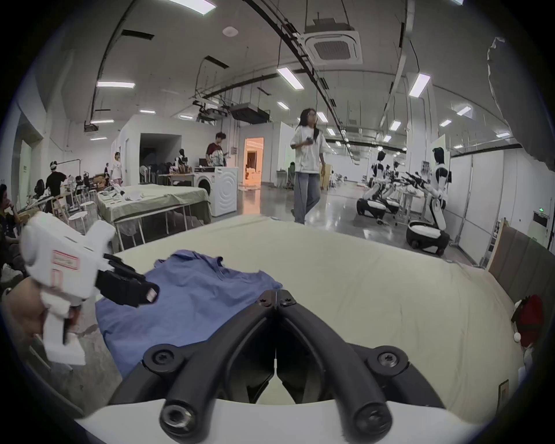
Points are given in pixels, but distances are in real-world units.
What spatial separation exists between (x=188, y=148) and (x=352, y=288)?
7.76 m

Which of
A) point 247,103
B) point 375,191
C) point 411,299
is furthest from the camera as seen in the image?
point 247,103

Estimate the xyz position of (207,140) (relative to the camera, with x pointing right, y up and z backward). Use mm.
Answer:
(-3347, 3910, -6758)

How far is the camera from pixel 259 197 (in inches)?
195.12

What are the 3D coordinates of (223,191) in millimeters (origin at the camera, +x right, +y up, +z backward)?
(-927, 520, -2680)

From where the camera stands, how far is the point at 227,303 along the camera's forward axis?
1.363 ft

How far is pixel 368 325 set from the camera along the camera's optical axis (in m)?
0.34

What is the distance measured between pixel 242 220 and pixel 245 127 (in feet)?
25.59

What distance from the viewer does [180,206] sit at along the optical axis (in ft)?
5.20

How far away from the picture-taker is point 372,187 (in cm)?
335.2

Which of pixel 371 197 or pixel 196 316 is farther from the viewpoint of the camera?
pixel 371 197

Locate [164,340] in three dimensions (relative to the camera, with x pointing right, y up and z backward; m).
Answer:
(-0.266, -0.279, -0.259)

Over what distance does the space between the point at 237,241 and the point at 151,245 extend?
458 mm

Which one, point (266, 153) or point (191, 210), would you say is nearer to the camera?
point (191, 210)

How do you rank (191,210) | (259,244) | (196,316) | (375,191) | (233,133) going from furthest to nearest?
(233,133)
(375,191)
(191,210)
(259,244)
(196,316)

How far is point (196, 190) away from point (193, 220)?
2.502 ft

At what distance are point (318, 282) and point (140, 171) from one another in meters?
7.20

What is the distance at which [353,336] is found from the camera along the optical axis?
318 mm

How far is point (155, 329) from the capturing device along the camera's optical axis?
27.7 cm

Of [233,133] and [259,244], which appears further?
[233,133]

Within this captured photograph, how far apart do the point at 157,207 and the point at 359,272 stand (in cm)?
170.9

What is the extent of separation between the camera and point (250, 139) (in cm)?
737.9

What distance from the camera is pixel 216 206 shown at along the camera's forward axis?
2618 millimetres
